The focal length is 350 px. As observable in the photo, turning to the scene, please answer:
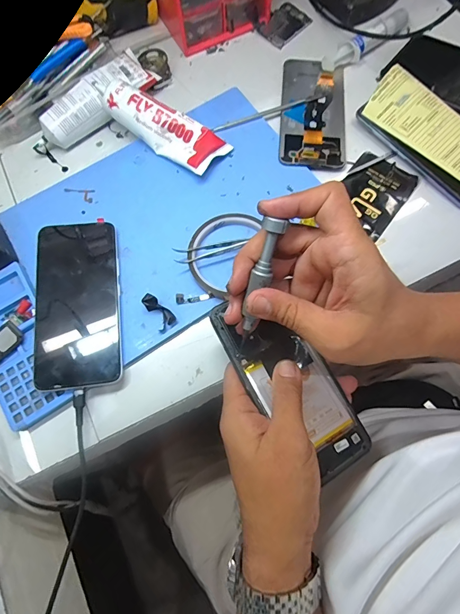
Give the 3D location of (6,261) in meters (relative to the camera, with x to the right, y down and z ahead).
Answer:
(-0.223, -0.045, 0.352)

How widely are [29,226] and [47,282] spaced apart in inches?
3.33

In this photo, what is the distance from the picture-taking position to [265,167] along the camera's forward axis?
1.283 feet

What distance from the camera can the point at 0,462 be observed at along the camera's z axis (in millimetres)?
315

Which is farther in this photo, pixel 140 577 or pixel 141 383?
pixel 140 577

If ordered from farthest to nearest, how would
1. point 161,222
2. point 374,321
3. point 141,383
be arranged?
point 161,222 > point 141,383 > point 374,321

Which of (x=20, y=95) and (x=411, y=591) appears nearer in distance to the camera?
(x=411, y=591)

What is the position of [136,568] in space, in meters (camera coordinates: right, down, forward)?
(-0.245, 0.688, 0.933)

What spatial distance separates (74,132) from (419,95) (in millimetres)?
387

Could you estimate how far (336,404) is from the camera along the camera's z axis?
288 millimetres

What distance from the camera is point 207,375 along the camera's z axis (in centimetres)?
33.2

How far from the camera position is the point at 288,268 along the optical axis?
0.862 feet

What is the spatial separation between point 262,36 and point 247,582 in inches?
23.05

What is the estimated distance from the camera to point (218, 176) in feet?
1.282

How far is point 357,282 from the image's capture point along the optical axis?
21.3cm

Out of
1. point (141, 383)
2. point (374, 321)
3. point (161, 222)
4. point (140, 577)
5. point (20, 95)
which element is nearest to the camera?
point (374, 321)

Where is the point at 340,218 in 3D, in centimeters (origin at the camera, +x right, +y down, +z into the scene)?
(6.8, -5.5, 21.9)

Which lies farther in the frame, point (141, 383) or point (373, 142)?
point (373, 142)

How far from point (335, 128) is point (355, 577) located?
0.424 m

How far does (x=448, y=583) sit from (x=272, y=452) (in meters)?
0.122

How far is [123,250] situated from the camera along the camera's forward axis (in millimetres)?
368

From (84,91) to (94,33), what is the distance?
3.52 inches

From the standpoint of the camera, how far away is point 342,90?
16.83 inches
